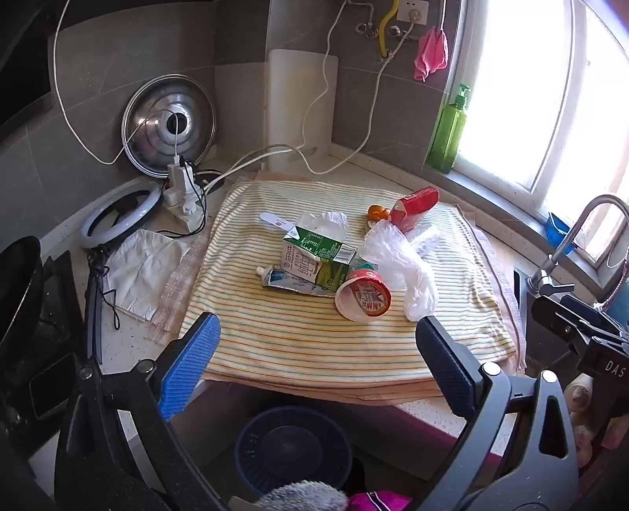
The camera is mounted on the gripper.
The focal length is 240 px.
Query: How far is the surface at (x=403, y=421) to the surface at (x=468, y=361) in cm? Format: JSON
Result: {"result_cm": 30.1}
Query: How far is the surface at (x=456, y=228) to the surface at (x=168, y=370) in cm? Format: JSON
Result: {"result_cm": 63.7}
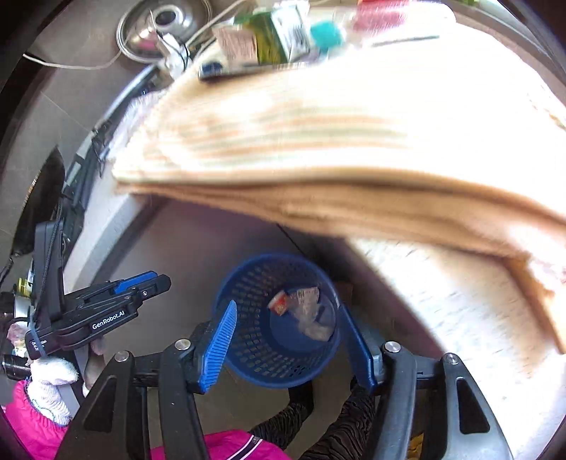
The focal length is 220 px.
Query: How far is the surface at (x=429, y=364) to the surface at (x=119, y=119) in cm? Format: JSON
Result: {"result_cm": 64.4}
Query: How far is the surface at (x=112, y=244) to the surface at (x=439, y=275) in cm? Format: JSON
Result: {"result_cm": 35.7}
